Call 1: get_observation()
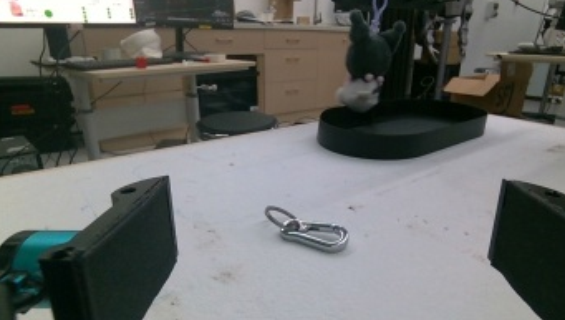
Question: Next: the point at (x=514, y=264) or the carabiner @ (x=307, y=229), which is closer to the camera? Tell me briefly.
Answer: That would be the point at (x=514, y=264).

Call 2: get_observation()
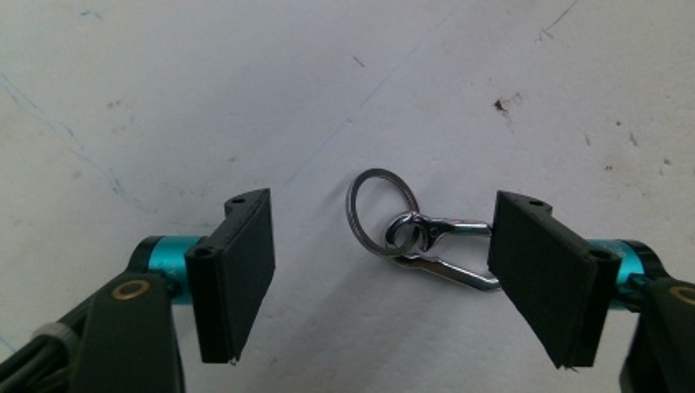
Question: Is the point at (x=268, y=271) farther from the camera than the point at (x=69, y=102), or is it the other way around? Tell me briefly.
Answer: The more distant is the point at (x=69, y=102).

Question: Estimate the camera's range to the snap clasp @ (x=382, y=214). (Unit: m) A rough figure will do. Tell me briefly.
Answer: Maybe 0.13 m.

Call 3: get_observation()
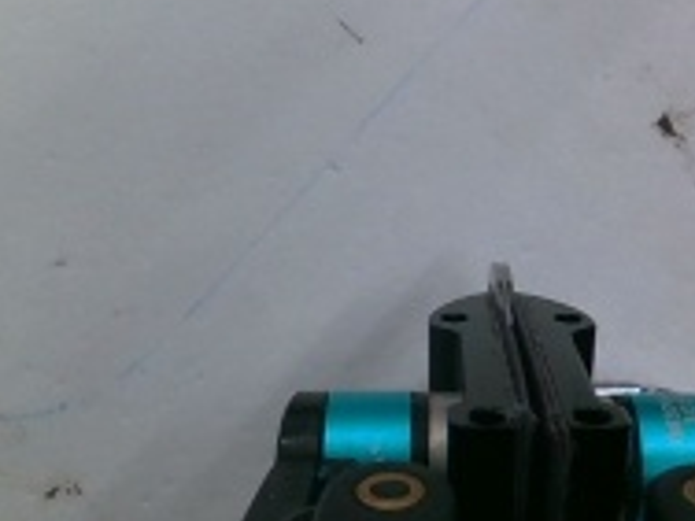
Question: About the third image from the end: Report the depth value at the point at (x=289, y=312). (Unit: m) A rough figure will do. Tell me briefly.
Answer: Depth: 0.18 m.

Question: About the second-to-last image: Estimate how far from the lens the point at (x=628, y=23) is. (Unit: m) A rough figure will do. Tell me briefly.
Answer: I'd estimate 0.15 m.

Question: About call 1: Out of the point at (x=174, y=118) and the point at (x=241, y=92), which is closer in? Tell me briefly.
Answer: Going with the point at (x=174, y=118).

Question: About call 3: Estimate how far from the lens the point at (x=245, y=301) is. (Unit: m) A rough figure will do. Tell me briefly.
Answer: 0.13 m.

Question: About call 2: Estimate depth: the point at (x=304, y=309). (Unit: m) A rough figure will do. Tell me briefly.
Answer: I'd say 0.12 m.

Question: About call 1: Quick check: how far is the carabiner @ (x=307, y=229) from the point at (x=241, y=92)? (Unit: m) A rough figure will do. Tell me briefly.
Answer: About 2.69 m apart.

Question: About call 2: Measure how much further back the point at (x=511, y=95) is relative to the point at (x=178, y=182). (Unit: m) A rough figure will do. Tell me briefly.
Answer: My estimate is 0.02 m.

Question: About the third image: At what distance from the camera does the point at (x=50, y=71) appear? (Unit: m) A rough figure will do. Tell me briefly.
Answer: 0.13 m or so.

